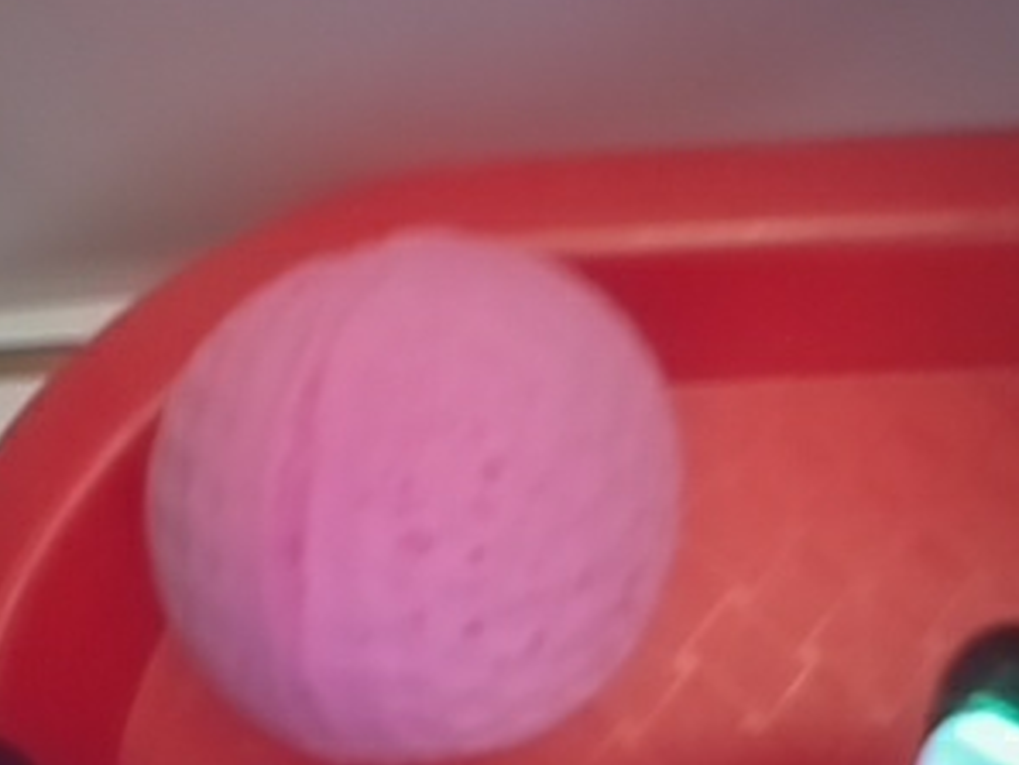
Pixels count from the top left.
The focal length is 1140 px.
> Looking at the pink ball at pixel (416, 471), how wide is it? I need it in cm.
Maybe 3.7 centimeters.
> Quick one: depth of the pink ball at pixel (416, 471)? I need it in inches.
2.8 inches or so.
